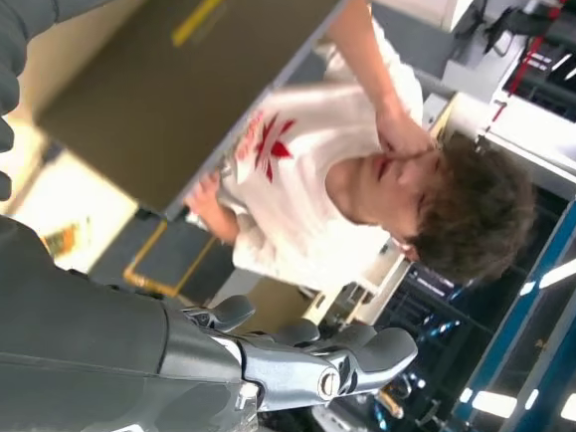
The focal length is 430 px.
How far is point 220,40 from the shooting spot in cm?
38.0

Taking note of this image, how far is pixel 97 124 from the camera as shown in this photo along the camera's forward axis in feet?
1.307

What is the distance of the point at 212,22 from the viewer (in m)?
0.401

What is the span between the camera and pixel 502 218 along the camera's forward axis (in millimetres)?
531

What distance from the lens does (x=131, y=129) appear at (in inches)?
14.60

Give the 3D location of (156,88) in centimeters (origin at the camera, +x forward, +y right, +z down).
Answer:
(38.5, -11.6, -11.4)

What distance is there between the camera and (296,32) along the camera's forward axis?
0.341 meters

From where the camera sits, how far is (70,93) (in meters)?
0.447

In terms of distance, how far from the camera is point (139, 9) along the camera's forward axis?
45.8 centimetres

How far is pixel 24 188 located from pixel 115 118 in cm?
18.0

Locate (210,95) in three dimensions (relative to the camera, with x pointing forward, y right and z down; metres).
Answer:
(0.346, -0.062, -0.097)

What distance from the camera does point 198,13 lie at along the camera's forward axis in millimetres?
417

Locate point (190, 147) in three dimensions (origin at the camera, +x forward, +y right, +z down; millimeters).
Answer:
(324, -73, -51)
